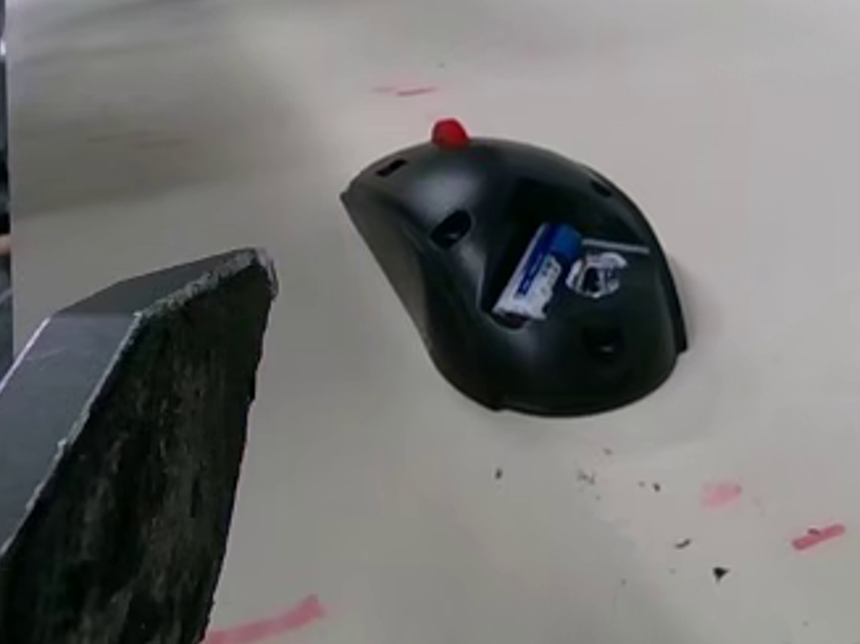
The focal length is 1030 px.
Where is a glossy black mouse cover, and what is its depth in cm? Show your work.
Position in the image: (532, 277)
Edges: (419, 330), (635, 205)
Span in pixels = sqrt((635 - 419)**2 + (330 - 205)**2) = 250 px
Real span ~ 6.0 cm
Depth = focal length * real span / span in pixels = 1030 * 6.0 / 250 = 24.7 cm
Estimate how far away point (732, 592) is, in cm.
18.2
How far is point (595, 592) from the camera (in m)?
0.183
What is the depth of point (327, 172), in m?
0.321
